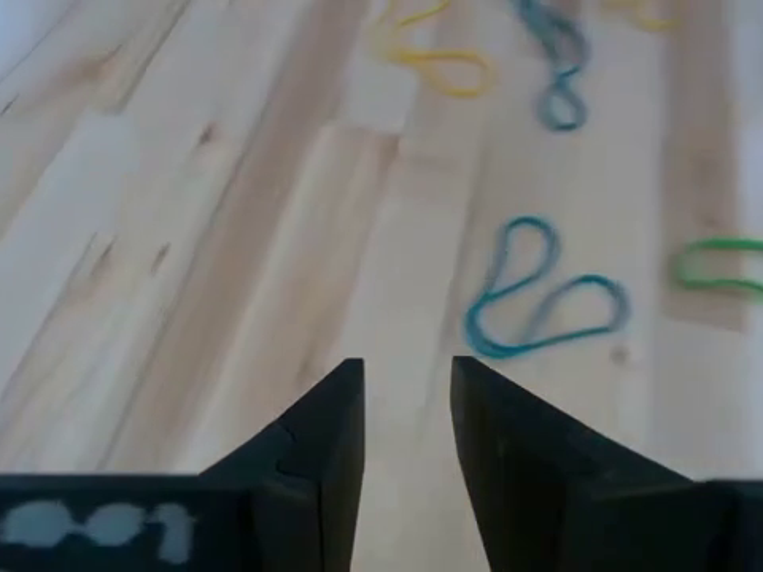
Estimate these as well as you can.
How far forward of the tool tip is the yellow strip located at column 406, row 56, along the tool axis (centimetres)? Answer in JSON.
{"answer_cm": 24.0}
